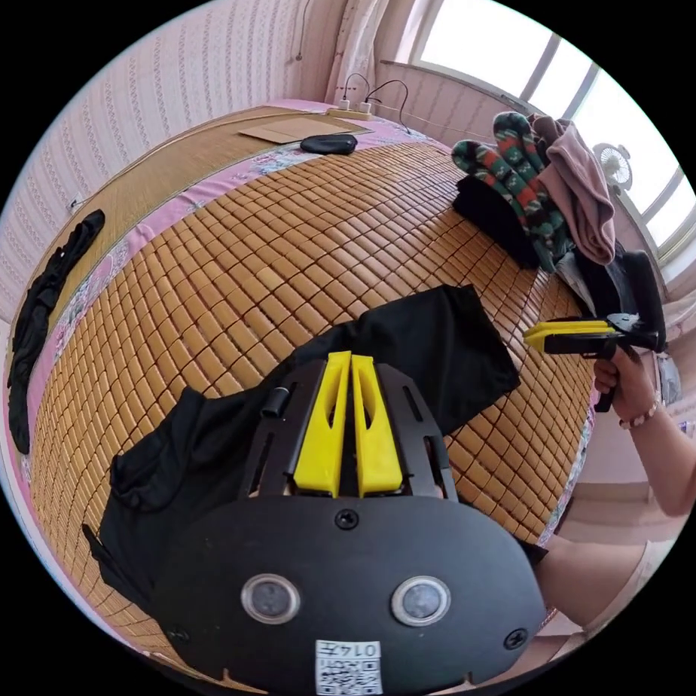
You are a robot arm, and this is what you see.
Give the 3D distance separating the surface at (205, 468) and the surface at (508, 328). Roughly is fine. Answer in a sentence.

The distance is about 51 cm.

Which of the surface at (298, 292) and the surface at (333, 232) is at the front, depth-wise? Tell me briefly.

Going with the surface at (298, 292).

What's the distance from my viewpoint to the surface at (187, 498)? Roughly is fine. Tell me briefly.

Depth: 18 cm.

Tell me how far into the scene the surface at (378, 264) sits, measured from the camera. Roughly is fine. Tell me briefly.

32 cm or so.

